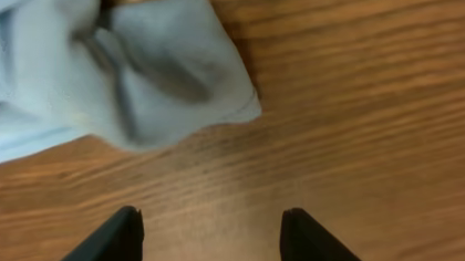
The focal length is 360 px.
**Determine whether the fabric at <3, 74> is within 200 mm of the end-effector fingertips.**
yes

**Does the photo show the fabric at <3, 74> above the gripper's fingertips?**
yes

